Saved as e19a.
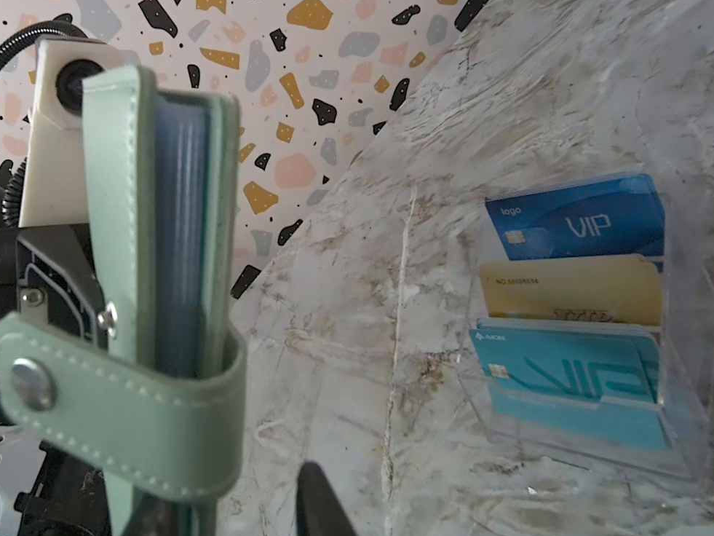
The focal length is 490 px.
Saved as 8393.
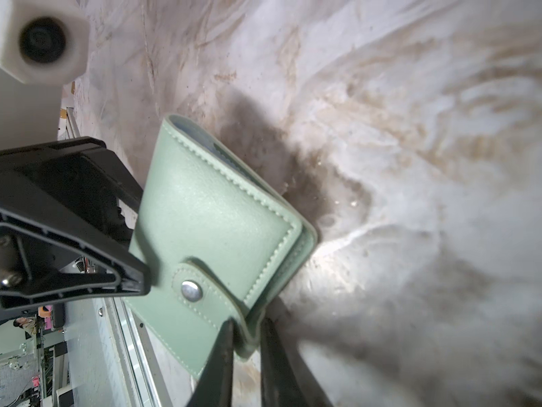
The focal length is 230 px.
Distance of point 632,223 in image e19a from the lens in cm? 29.8
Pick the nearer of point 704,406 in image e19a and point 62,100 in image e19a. point 62,100 in image e19a
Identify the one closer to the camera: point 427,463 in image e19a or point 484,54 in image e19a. point 427,463 in image e19a
